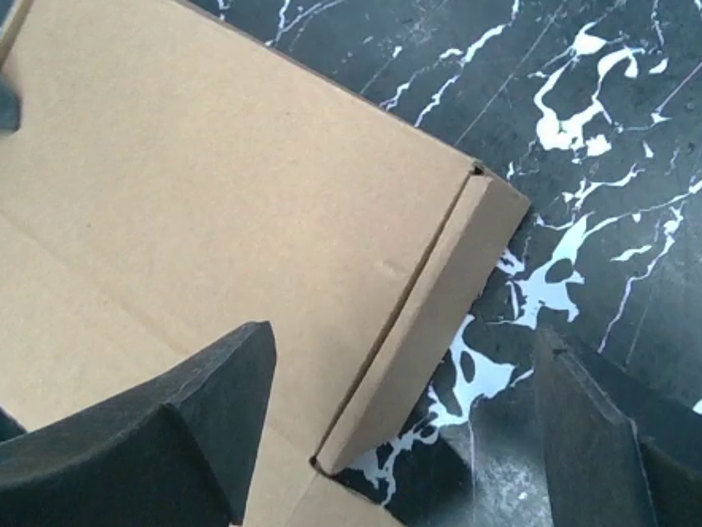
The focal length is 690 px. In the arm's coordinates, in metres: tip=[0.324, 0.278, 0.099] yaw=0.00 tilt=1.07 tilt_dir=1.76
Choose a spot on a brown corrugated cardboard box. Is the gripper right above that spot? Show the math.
Brown corrugated cardboard box: at (202, 197)
Spot straight below the gripper: (488, 350)
Gap right in the image ≈ -0.072 m
Gap up in the image ≈ 0.044 m
Image right, in the arm's axes = (cos(yaw), sin(yaw)) = (cos(0.00), sin(0.00)) = (1.000, 0.000)
Image up, in the arm's axes = (-sin(yaw), cos(yaw)) = (0.000, 1.000)
Move = gap right × image right + gap up × image up = -0.072 × (1.000, 0.000) + 0.044 × (0.000, 1.000) = (-0.072, 0.044) m
Goal = tip + move = (0.324, 0.278) + (-0.072, 0.044) = (0.252, 0.322) m
Length of the move = √((-0.072)² + 0.044²) = 0.084 m
Lined up (within 0.02 m)? 0.084 ≥ 0.02, so no
